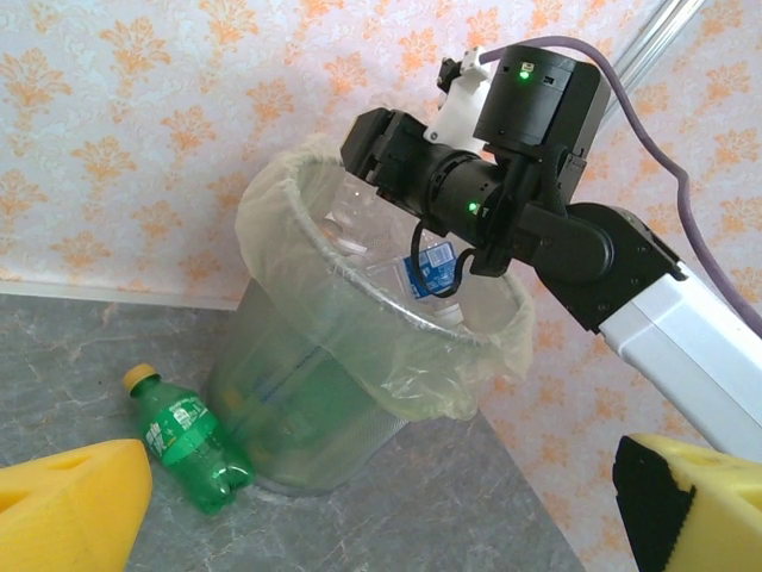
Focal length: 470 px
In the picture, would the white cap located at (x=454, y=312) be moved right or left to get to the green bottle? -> left
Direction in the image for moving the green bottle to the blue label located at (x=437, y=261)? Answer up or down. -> up
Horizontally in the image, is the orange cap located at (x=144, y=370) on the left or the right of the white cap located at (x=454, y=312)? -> left
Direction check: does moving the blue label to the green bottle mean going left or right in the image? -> left
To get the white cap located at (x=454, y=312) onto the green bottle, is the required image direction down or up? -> down
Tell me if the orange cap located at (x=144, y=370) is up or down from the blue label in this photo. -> down
